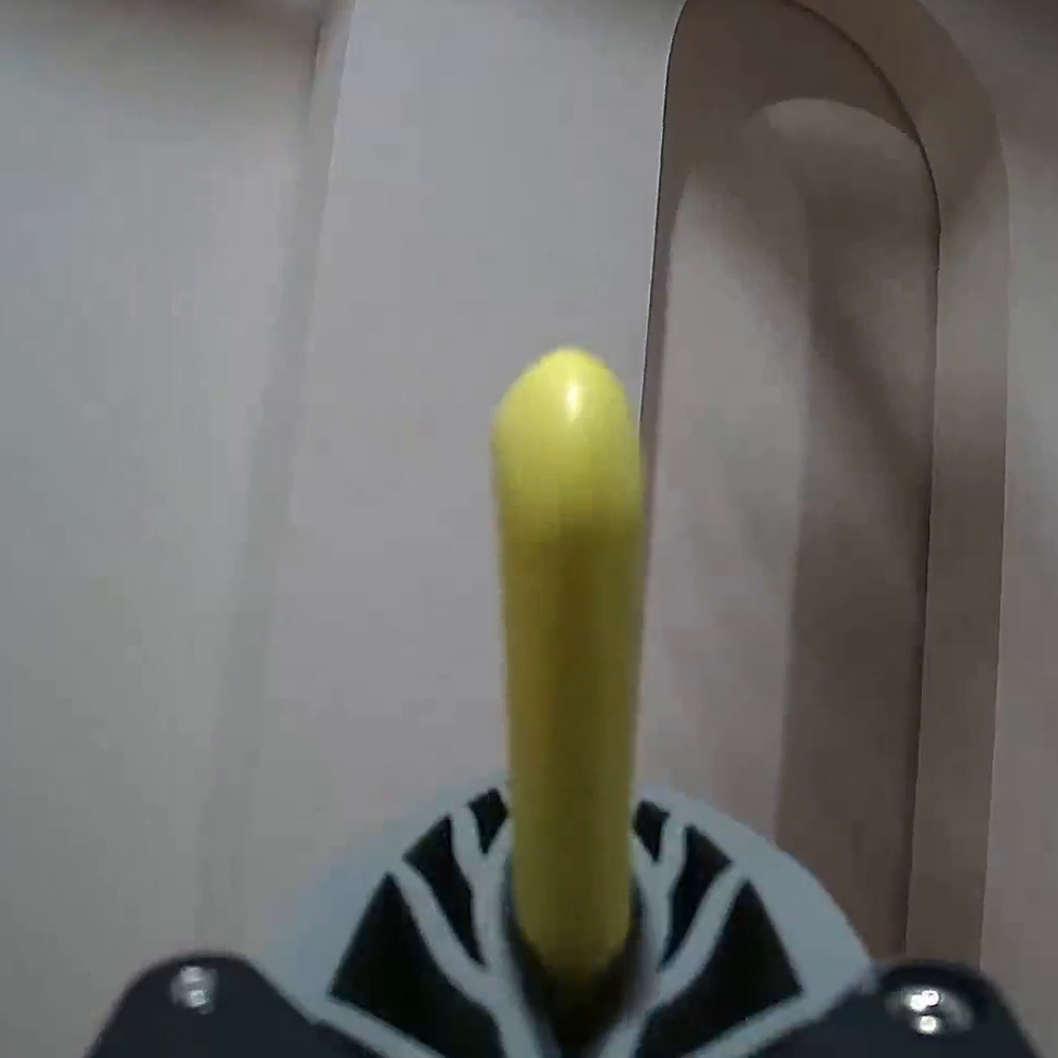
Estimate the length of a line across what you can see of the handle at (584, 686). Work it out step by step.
Actual size ≈ 1.0 cm
Endpoints: (506, 690), (636, 684)
Apparent size = sqrt((636 - 506)^2 + (690 - 684)^2) = 130 px
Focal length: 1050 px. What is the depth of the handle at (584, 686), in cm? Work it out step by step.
Depth = focal length * actual size / apparent size = 1050 * 1.0 / 130 = 8.1 cm
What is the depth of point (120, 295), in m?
1.374
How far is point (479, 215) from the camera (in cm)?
143.6
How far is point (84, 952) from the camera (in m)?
1.277
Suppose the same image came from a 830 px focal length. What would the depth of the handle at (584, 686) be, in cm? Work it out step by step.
Depth = focal length * actual size / apparent size = 830 * 1.0 / 130 = 6.4 cm
